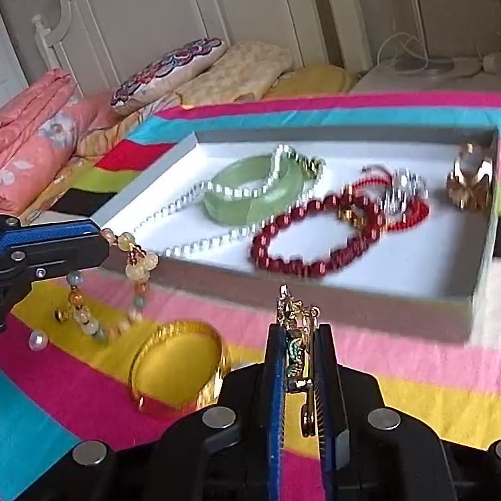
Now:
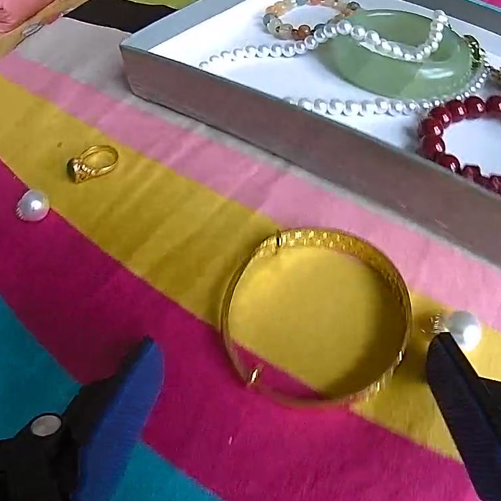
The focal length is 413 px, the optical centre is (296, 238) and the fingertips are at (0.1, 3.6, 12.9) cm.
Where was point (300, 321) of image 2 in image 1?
[174, 374]
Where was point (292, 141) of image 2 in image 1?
[173, 276]
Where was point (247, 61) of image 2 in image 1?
[162, 219]
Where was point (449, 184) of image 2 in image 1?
[257, 279]
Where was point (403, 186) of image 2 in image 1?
[235, 287]
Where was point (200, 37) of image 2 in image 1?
[130, 215]
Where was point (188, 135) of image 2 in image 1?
[123, 284]
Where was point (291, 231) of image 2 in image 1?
[167, 328]
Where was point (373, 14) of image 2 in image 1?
[235, 166]
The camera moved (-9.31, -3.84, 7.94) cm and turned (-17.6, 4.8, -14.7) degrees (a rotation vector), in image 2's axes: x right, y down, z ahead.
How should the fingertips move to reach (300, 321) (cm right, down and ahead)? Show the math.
Match in image 1: (174, 374)
Lens distortion: too large to triangulate
Depth ≈ 13.0 cm
Right of the camera = (x - centre x) × depth / focal length = (300 - 296) × 13.0 / 413 = 0.1 cm
Down from the camera = (y - centre y) × depth / focal length = (321 - 238) × 13.0 / 413 = 2.6 cm
Offset = (right, down, depth) - fingertips = (0.1, 2.6, 13.0) - (0.1, 3.6, 12.9) = (0.0, -1.0, 0.1) cm
Between the fingers? yes
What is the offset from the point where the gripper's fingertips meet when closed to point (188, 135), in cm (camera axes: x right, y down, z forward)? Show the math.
Match in image 1: (123, 284)
Lens distortion: too large to triangulate
Depth ≈ 18.3 cm
Right of the camera ≈ -5.0 cm
Down from the camera ≈ -4.8 cm
Offset = (right, down, depth) - fingertips = (-5.0, -4.8, 18.3) - (0.1, 3.6, 12.9) = (-5.1, -8.4, 5.4) cm
Between the fingers? no
